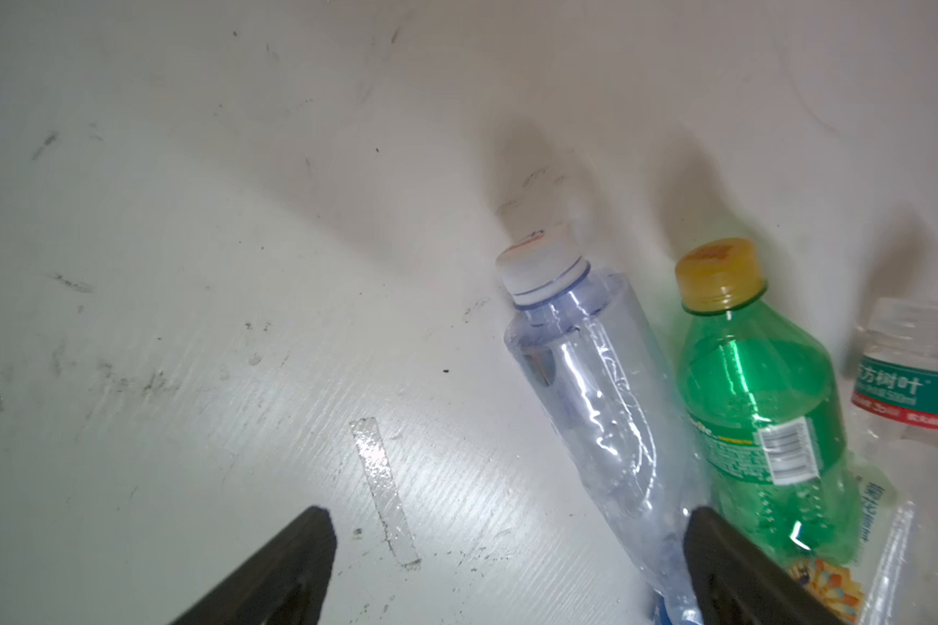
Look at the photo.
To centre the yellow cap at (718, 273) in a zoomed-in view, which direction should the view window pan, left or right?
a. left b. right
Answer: b
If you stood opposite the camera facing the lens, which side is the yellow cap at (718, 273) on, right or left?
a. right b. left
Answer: b
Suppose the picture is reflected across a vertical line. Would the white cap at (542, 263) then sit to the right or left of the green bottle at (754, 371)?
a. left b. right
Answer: b
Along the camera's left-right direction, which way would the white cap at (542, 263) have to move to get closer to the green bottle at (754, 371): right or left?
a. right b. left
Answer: a
